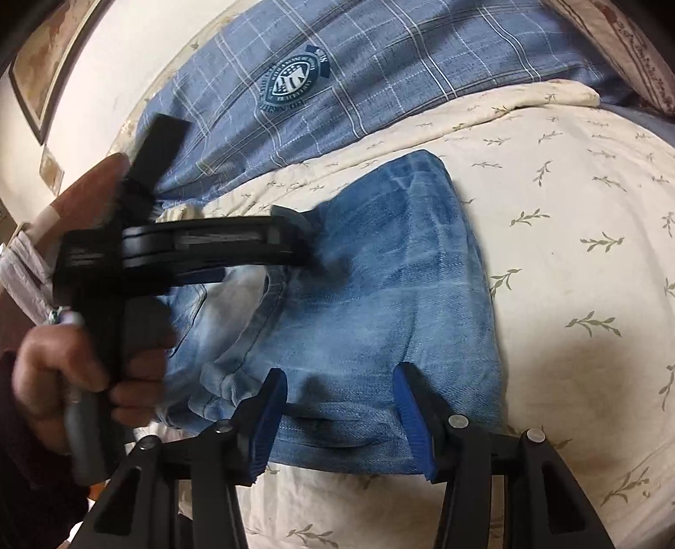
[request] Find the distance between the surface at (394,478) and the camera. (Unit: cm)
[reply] approx. 8.5 cm
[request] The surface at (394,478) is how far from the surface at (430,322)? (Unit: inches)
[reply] approx. 2.7 in
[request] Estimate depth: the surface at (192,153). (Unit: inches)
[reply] approx. 20.5 in
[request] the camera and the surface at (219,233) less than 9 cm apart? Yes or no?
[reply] no
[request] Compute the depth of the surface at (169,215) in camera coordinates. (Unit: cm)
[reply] approx. 46.1 cm
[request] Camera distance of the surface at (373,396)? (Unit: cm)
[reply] approx. 10.6 cm
